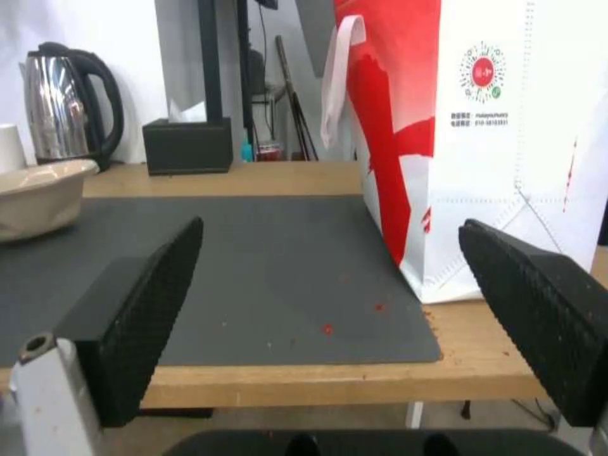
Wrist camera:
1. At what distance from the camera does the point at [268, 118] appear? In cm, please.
230.9
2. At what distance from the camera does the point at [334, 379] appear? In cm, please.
26.8
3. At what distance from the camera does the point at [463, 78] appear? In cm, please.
30.0
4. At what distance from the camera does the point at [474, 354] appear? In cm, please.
29.1
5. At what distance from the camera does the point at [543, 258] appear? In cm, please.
8.8
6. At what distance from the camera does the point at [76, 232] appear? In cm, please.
50.2
